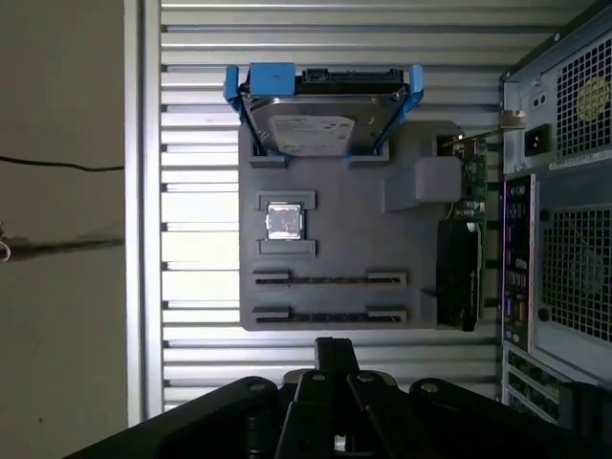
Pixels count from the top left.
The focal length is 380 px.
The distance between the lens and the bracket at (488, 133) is 26.6 cm.
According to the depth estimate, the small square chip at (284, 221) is 36.0 cm from the camera.
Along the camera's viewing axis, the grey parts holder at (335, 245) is 37.3 cm out.
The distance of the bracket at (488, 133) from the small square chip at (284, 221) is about 18.7 cm.
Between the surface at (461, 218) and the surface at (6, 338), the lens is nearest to the surface at (461, 218).
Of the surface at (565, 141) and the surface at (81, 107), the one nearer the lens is the surface at (565, 141).
